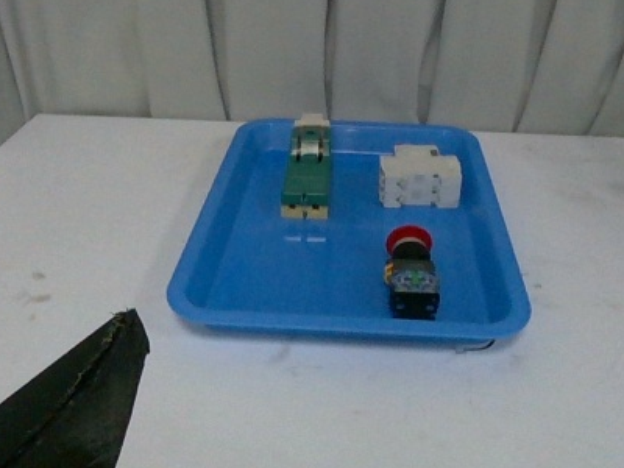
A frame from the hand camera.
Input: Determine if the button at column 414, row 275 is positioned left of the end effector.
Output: No
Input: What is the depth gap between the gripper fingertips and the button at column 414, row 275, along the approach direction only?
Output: 29.2 centimetres
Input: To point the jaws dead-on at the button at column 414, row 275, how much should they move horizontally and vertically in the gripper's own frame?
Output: Right 5.4 centimetres and down 21.8 centimetres
